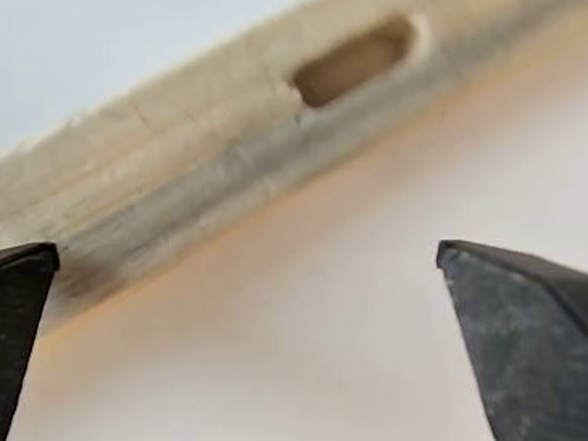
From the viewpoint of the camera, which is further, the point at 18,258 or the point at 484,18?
the point at 484,18

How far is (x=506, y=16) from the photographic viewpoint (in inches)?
4.68

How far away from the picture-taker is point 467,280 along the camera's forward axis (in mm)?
90

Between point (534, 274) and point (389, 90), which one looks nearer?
point (534, 274)

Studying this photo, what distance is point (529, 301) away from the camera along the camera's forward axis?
0.072 meters

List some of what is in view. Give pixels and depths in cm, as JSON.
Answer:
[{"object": "loose pale wooden leg", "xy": [306, 118], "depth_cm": 10.6}]

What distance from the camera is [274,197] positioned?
0.343 ft

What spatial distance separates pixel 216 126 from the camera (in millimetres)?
101

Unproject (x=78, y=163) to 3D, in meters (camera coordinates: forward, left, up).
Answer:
(0.096, 0.043, 0.011)

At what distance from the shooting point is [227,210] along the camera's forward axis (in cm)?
10.2

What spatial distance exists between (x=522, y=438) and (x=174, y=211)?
7.2cm

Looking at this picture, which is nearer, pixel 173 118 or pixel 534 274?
pixel 534 274

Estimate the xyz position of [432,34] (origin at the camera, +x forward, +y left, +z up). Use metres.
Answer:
(0.114, -0.031, 0.042)

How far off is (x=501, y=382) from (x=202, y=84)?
0.078 metres

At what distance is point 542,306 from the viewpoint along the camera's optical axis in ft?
0.226

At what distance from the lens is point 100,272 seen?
9.8cm
